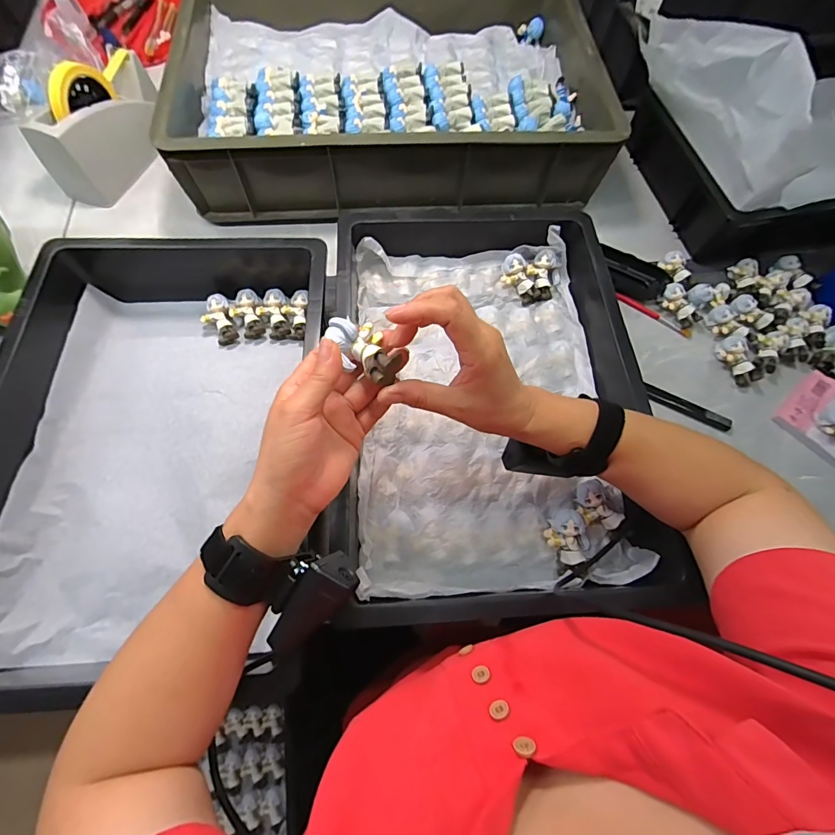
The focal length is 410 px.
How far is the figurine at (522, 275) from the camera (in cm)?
53.4
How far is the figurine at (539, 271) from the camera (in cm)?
53.5
